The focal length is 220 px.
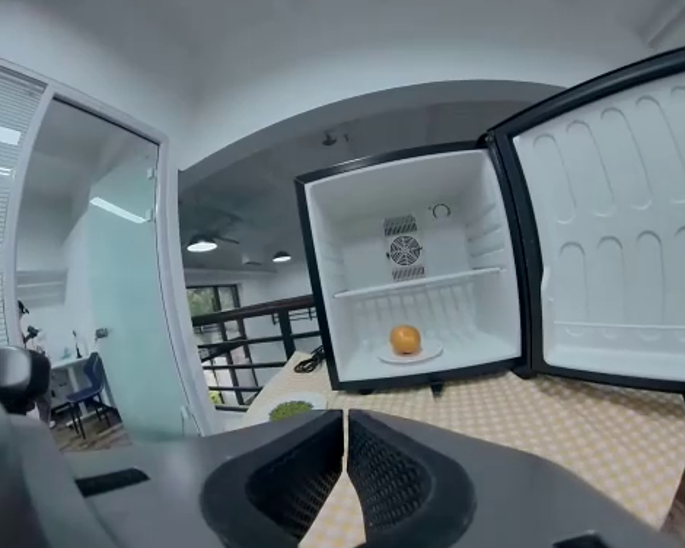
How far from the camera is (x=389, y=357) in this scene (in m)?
0.477

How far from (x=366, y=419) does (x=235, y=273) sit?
14.410 feet

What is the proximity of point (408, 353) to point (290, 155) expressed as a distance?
3099mm

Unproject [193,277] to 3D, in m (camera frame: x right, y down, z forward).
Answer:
(-2.873, 0.006, 3.792)

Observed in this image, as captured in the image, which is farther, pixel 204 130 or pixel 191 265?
pixel 191 265

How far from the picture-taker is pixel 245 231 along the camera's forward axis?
3.904 meters

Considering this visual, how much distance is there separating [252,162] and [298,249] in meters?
1.581

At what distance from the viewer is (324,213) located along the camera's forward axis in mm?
527

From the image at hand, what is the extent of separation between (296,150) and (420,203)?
2755mm

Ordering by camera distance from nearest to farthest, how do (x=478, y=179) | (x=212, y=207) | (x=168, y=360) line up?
1. (x=478, y=179)
2. (x=168, y=360)
3. (x=212, y=207)

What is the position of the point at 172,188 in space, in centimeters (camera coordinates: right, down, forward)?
(-130.7, -69.8, 144.4)

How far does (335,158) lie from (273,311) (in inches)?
101.26

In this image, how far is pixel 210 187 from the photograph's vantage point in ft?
9.868

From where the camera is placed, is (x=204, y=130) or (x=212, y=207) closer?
(x=204, y=130)

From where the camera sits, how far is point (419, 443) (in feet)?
0.201

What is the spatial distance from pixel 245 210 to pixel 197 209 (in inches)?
32.60

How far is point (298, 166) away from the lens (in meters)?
3.087

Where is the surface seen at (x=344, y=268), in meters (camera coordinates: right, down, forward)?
(0.006, -0.015, 0.641)

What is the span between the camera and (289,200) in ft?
12.048

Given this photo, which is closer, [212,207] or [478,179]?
[478,179]

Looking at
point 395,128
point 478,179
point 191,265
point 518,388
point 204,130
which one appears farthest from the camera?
point 191,265

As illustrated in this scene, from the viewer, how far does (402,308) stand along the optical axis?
0.616 m

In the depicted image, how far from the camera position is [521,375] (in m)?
0.342
